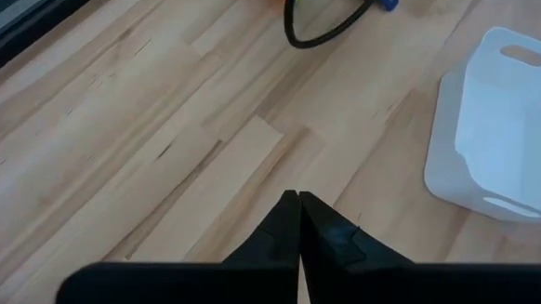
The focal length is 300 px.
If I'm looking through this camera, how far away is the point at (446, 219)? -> 34.6 cm
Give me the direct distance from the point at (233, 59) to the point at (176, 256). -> 23.5 cm
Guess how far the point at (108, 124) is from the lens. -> 33.1 cm
